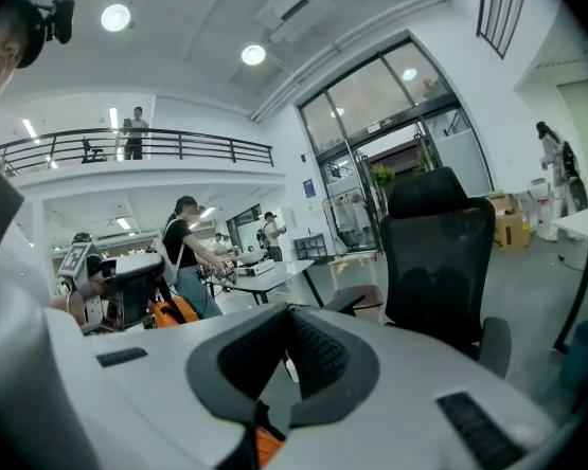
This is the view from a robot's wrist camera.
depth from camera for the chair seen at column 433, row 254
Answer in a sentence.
Relative to the camera, the chair seen at column 433, row 254 sits at a depth of 553 millimeters.
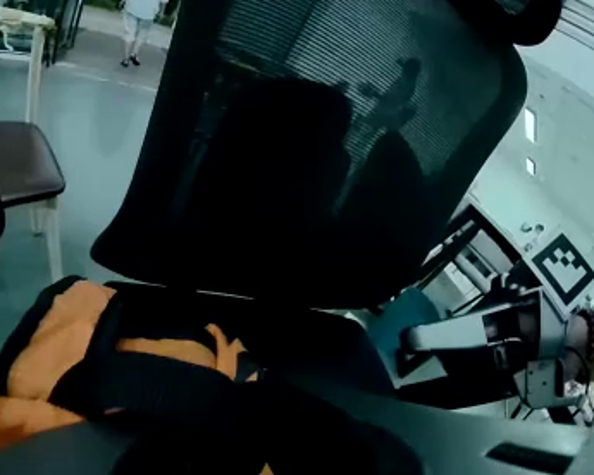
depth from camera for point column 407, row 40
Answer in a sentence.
Relative to the camera, point column 407, row 40 sits at a depth of 245 millimeters.
